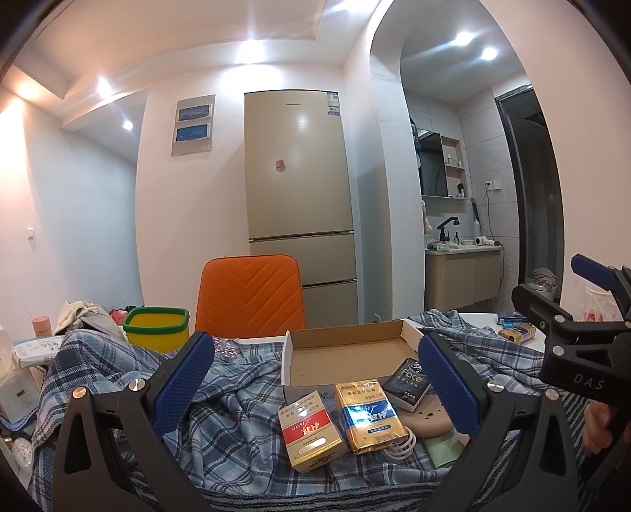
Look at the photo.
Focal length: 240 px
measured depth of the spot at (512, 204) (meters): 1.45
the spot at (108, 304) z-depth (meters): 2.21
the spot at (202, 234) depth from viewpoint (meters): 1.52
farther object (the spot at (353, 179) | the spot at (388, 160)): spot at (353, 179)
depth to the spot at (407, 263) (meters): 1.34
